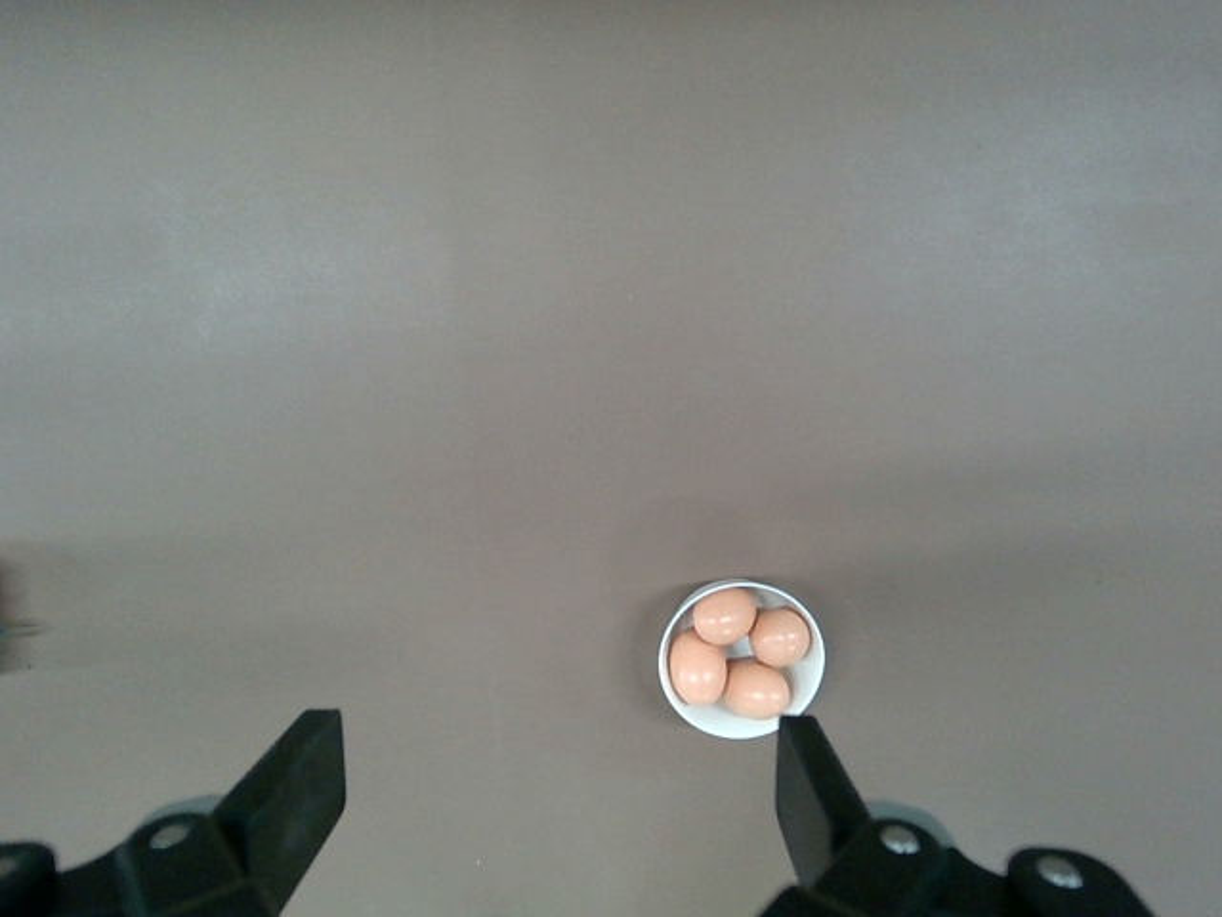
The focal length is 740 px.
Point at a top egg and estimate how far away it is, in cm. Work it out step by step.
Position in the image: (722, 616)
Edges: (698, 630), (754, 601)
Size in pixels = √((754 - 698)² + (630 - 601)²) = 63 px
Physical size ≈ 4.5 cm
Distance from the camera = focal length · physical size / size in pixels = 740 · 4.5 / 63 = 52.9 cm
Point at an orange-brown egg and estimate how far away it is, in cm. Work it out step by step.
Position in the image: (757, 688)
Edges: (726, 688), (789, 688)
Size in pixels = 789 - 726 = 63 px
Physical size ≈ 4.5 cm
Distance from the camera = focal length · physical size / size in pixels = 740 · 4.5 / 63 = 52.9 cm
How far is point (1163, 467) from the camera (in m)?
0.552
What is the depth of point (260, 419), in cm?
54.6
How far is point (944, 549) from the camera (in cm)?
56.1
